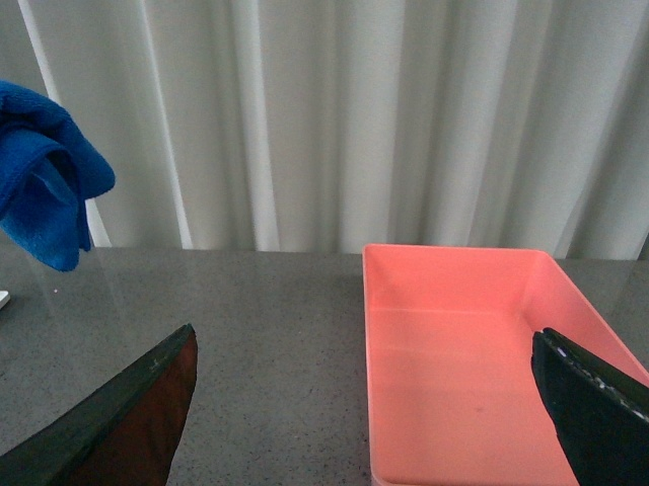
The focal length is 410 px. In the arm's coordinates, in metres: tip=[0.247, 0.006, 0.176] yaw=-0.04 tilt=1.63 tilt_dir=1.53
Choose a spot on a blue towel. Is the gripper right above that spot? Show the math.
Blue towel: pixel (53, 169)
Where the gripper would land: below the picture
Gap right in the picture ≈ -0.188 m
Gap up in the picture ≈ 0.181 m
Picture right, in the arm's axes = (cos(yaw), sin(yaw)) = (cos(-0.04), sin(-0.04)) = (0.999, -0.040)
Picture up, in the arm's axes = (-sin(yaw), cos(yaw)) = (0.040, 0.999)
Move = gap right × picture right + gap up × picture up = -0.188 × (0.999, -0.040) + 0.181 × (0.040, 0.999) = (-0.181, 0.188) m
Goal = tip + move = (0.247, 0.006) + (-0.181, 0.188) = (0.066, 0.194) m
Distance to move = √((-0.181)² + 0.188²) = 0.261 m
Lined up (within 0.02 m)? 0.261 ≥ 0.02, so no
